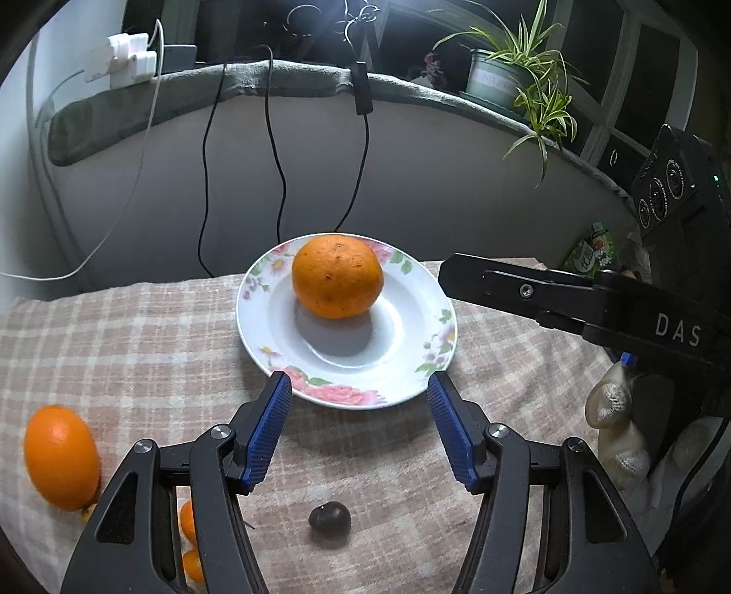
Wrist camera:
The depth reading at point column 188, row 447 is seven centimetres.
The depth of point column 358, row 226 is forty-two centimetres.
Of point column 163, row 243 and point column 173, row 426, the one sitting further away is point column 163, row 243.
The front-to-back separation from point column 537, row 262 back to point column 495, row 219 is eight centimetres.
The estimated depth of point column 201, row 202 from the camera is thirty-one centimetres.
